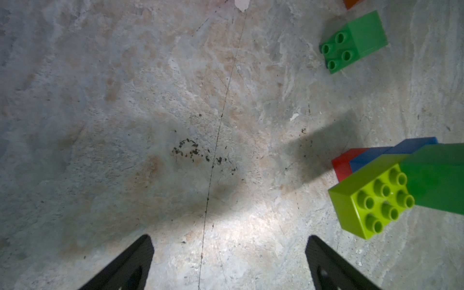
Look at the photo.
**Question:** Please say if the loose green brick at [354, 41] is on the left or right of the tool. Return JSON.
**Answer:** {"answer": "right"}

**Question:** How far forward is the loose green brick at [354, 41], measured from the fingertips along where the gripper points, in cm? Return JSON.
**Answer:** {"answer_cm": 11.1}

